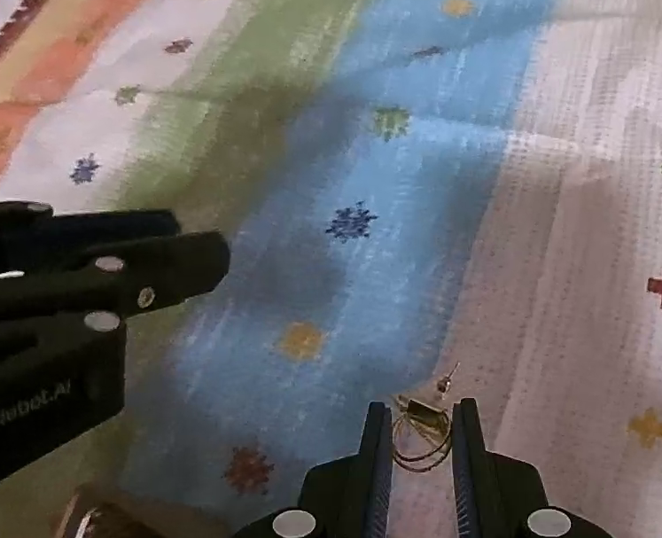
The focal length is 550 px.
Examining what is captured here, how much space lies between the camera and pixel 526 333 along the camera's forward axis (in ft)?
0.641

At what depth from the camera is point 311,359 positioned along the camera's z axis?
218mm

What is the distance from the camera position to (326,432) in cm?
20.2

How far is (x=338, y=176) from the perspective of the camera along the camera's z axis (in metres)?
0.259

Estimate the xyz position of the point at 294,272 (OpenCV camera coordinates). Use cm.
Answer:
(-1.6, 0.1, 24.0)

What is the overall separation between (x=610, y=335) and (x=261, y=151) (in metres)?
0.192

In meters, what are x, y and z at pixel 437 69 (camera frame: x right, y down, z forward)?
(0.054, -0.107, 0.274)

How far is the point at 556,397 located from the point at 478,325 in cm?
4.1

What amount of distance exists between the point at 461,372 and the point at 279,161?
0.143 m

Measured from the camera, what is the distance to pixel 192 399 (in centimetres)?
22.2

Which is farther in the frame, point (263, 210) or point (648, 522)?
point (263, 210)

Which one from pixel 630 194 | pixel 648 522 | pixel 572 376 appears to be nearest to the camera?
pixel 648 522

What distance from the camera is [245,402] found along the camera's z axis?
216 mm

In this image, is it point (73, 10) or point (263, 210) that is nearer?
point (263, 210)

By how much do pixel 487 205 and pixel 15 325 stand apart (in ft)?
0.629

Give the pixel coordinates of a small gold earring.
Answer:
(419, 424)

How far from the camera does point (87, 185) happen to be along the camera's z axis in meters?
0.306

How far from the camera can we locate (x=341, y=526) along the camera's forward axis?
8.0cm
